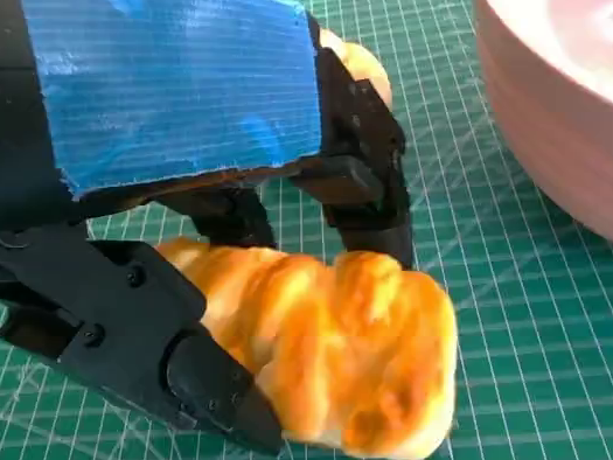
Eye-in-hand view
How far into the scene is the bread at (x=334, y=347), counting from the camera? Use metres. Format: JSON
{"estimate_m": 0.122}
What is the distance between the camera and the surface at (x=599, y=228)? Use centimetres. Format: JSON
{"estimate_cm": 13.7}
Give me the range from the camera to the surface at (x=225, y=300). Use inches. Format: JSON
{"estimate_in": 5.1}
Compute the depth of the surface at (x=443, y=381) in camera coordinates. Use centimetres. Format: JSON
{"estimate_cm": 11.6}
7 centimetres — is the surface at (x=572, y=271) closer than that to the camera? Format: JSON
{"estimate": false}
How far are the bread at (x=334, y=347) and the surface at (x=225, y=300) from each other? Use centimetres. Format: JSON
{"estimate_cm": 3.3}
